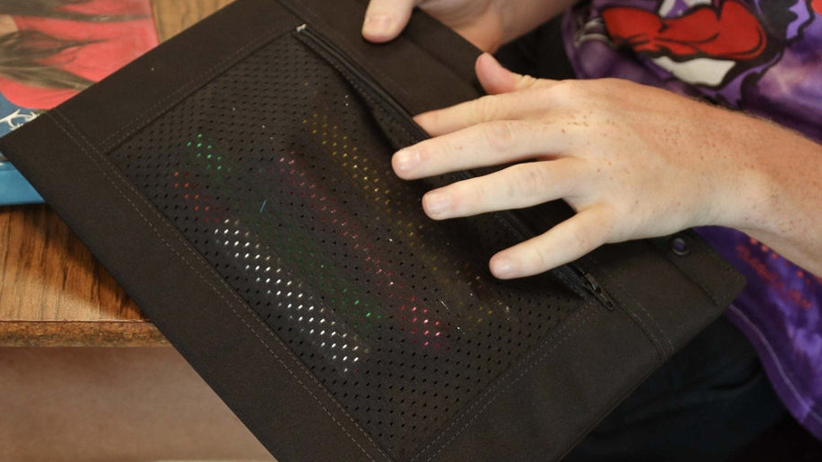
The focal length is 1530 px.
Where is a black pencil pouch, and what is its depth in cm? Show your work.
Position in the image: (354, 268)
Endpoints: (114, 74), (565, 449)
Size in the image = √((565 - 114)² + (449 - 74)²) = 587 px
True size ≈ 28.0 cm
Distance = focal length × true size / size in the image = 1530 × 28.0 / 587 = 73.0 cm
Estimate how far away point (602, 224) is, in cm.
74.8
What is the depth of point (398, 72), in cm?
80.3
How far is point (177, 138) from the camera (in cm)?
75.2
